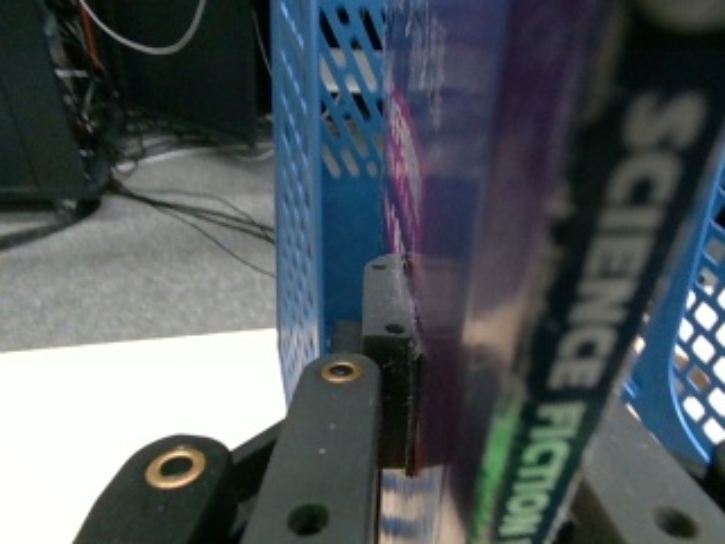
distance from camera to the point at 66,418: 1 ft
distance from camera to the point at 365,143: 1 ft
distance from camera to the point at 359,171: 1 ft
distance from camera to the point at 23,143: 4 ft
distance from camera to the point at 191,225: 5 ft
